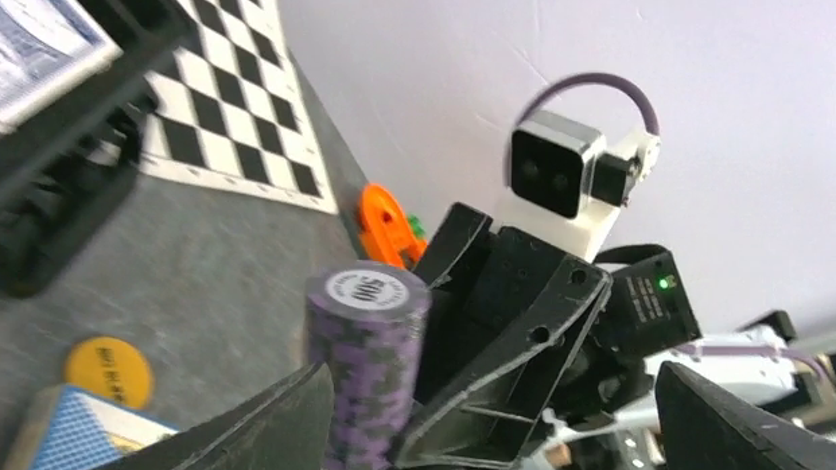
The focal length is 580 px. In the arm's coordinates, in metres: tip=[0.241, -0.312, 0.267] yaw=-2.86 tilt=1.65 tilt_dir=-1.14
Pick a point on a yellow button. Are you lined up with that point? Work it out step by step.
Yellow button: at (104, 369)
Spot straight below the gripper: below the picture
Gap right in the picture ≈ 0.008 m
Gap up in the picture ≈ 0.122 m
Picture right, in the arm's axes = (cos(yaw), sin(yaw)) = (cos(-2.86), sin(-2.86)) = (-0.961, -0.278)
Picture up, in the arm's axes = (-sin(yaw), cos(yaw)) = (0.278, -0.961)
Move = gap right · picture right + gap up · picture up = 0.008 · (-0.961, -0.278) + 0.122 · (0.278, -0.961) = (0.026, -0.119) m
New position = tip + move = (0.241, -0.312) + (0.026, -0.119) = (0.267, -0.431) m
Distance to move = √(0.026² + (-0.119)²) = 0.122 m
Lined up (within 0.02 m)? 0.122 ≥ 0.02, so no
